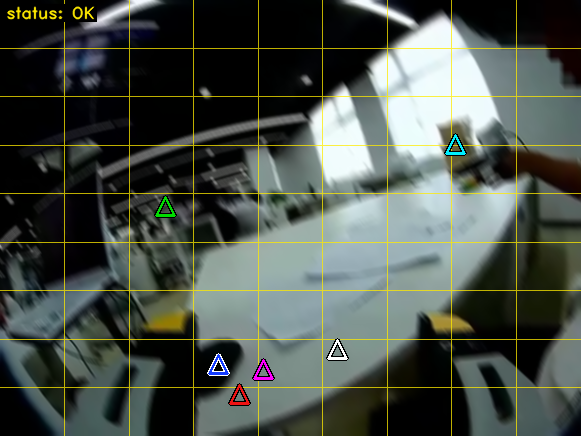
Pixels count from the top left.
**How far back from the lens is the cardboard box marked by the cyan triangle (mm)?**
1323

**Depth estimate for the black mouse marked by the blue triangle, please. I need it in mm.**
215

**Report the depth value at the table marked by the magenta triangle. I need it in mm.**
218

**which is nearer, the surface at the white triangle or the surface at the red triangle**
surface at the red triangle

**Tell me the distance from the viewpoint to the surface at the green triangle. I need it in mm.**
5102

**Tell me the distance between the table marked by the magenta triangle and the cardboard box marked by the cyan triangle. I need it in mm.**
1958

